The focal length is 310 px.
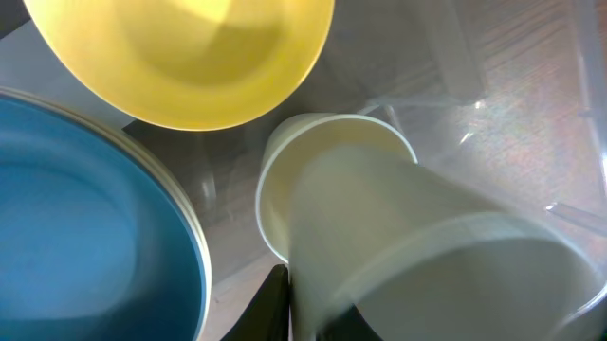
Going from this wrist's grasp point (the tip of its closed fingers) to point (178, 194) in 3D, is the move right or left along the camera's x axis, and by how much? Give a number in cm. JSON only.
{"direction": "left", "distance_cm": 6.4}

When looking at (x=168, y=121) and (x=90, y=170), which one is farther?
(x=90, y=170)

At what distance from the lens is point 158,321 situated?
196 mm

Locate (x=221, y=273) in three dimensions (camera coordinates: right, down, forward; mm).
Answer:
(-66, 81, 245)

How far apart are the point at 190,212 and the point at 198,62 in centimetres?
8.4

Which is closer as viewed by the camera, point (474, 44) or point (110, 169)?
point (110, 169)

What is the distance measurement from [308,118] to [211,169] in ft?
0.251

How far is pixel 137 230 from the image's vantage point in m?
0.193

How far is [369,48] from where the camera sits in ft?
0.698

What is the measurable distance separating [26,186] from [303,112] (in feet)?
0.557

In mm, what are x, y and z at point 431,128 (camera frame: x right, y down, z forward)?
(100, -34, 242)

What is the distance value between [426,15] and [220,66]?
0.483 feet

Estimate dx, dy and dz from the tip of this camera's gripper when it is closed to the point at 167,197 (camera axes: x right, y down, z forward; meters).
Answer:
(-0.066, -0.021, 0.055)

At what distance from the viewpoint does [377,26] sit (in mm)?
209

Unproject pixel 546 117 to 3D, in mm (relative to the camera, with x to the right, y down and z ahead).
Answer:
(207, -46, 260)

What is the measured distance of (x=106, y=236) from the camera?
192 millimetres

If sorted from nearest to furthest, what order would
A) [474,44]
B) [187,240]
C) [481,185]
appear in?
[187,240] < [474,44] < [481,185]

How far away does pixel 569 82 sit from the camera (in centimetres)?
25.3

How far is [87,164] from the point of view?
0.169 meters

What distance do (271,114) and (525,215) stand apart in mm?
259

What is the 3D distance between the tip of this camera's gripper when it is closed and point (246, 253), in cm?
15.8

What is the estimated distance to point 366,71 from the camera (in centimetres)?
21.7

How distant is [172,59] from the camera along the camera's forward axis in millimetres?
168

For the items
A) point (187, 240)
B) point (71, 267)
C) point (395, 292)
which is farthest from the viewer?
point (71, 267)

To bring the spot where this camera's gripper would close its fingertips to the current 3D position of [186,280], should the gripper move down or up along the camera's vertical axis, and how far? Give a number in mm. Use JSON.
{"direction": "down", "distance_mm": 32}

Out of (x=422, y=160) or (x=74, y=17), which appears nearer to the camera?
(x=74, y=17)

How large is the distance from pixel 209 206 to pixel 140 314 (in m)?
0.083
